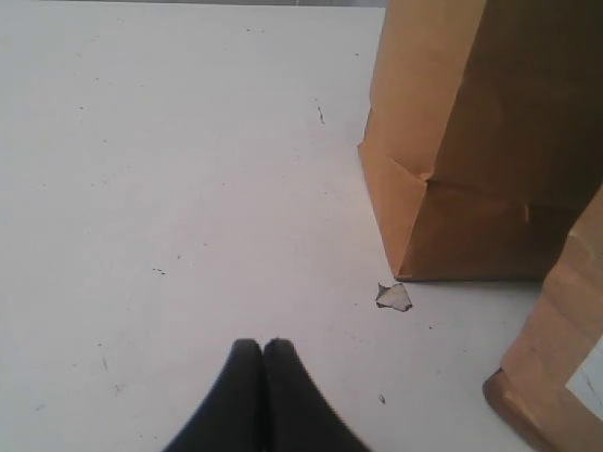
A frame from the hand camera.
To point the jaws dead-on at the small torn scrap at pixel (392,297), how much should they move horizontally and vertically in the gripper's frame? right 79 mm, down 72 mm
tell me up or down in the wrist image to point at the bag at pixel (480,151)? up
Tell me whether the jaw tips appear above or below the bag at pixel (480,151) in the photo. below
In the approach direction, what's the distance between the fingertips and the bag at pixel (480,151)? 155 mm
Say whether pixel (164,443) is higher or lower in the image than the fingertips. lower
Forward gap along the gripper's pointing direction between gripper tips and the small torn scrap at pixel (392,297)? 180 mm
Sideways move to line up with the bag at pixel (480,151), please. right 107 mm
